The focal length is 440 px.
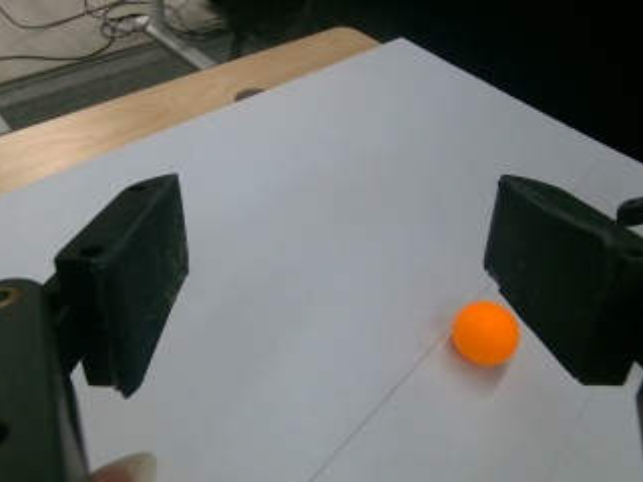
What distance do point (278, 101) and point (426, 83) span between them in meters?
0.198

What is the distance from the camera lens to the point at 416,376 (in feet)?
0.910

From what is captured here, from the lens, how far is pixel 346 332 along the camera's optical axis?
0.290m

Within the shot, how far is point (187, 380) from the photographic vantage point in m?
0.252

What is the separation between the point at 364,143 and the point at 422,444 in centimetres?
28.2

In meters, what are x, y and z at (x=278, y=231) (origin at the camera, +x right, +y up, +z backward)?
(-0.034, 0.007, -0.340)

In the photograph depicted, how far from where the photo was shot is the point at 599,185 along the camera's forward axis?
44.9 centimetres

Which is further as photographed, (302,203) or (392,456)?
(302,203)

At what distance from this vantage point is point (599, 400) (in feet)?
0.941

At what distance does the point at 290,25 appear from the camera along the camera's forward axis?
5.701 feet

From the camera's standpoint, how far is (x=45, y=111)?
4.812 feet

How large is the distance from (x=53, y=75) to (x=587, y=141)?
180.6 cm

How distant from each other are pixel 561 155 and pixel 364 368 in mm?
353

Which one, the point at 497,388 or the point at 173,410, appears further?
the point at 497,388

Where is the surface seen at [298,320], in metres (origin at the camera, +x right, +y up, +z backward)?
(-0.016, -0.053, -0.290)

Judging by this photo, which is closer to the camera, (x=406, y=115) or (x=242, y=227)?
(x=242, y=227)

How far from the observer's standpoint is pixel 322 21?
5.078ft
